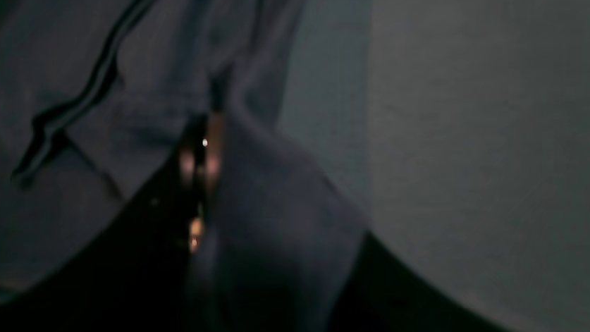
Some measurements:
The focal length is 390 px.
the surface at (589, 304) depth value: 10.8 cm
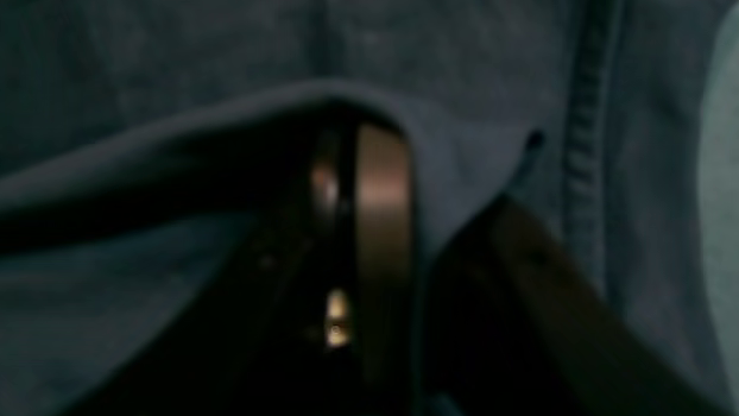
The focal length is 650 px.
the surface at (385, 254) depth value: 9.1 cm
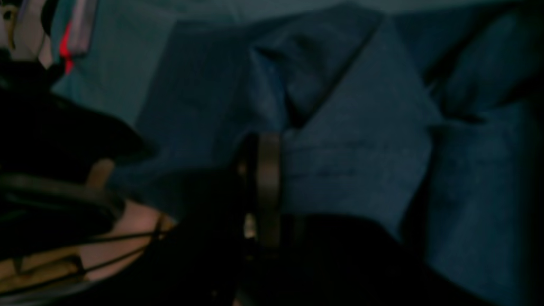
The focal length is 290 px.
the surface at (125, 62) depth value: 34.2 cm
